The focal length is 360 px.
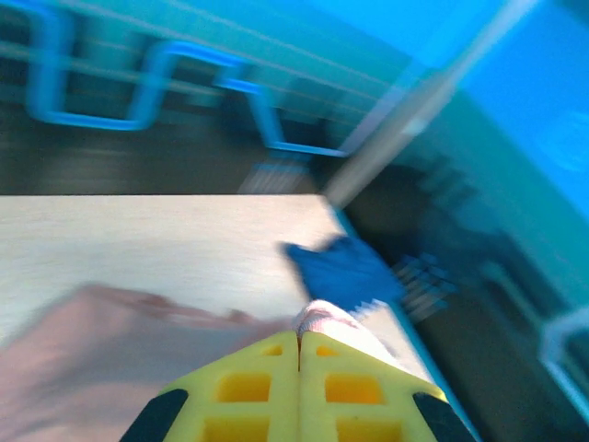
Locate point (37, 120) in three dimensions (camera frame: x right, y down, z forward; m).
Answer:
(-0.319, -0.125, 0.440)

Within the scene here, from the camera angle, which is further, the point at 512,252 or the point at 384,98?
the point at 384,98

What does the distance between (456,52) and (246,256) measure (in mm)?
575

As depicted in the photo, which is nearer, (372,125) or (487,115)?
(487,115)

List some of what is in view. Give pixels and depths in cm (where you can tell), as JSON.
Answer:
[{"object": "pink hem", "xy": [324, 319]}, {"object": "blue shirt", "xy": [345, 267], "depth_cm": 76.0}]

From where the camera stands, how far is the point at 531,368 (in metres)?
0.657

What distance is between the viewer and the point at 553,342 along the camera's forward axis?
63.0cm

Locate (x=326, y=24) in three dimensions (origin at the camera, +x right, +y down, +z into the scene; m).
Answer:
(0.047, -0.289, 0.524)

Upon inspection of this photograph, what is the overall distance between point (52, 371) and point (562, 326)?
0.778 metres

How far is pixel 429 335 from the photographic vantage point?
801mm

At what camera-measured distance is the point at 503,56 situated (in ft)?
2.201

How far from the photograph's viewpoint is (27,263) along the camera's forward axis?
18.35 inches

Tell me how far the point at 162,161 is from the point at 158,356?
306mm

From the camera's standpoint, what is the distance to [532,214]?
64.7 centimetres

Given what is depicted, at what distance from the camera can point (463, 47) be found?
0.694 metres

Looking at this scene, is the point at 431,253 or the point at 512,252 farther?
the point at 431,253

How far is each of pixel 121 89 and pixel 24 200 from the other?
8.91 inches

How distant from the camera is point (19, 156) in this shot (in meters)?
0.466
